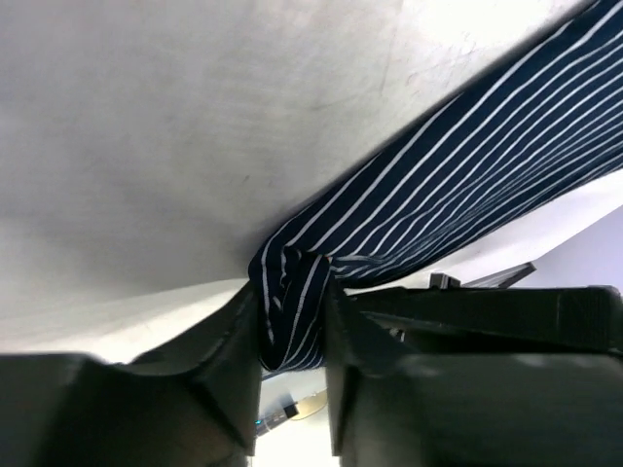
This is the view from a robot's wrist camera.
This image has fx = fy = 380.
Query: Give me the depth of the striped cloth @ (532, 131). Answer in inches.
Result: approximately 5.3 inches
Query: What is the lateral distance, with direction, from the gripper tips to the striped cloth (inches)?
Result: right 3.3 inches
